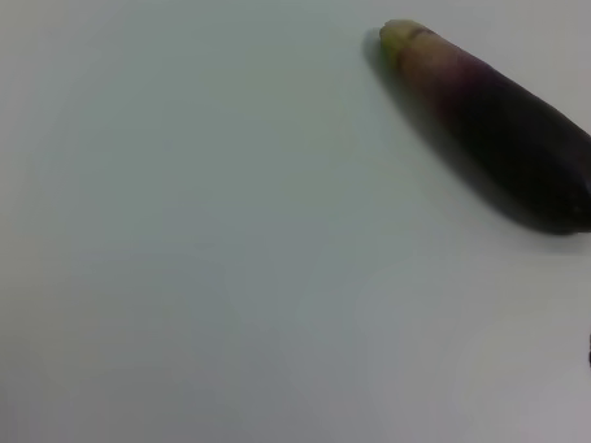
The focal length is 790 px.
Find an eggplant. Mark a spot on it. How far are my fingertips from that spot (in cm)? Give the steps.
Where the fingertips would meet: at (273, 317), depth ≈ 12.0 cm
Eggplant: at (505, 130), depth ≈ 39.2 cm
Ahead = object depth - fingertip depth = 39.2 - 12.0 = 27.2 cm
Right of the fingertips ≈ 12.3 cm
Down from the fingertips ≈ -2.9 cm
Straight-line distance = √(ahead² + right² + down²) = √(27.2² + 12.3² + (-2.9)²) = 30.0 cm
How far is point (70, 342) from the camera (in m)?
0.36
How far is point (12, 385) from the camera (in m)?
0.35
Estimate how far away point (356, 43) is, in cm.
45.8
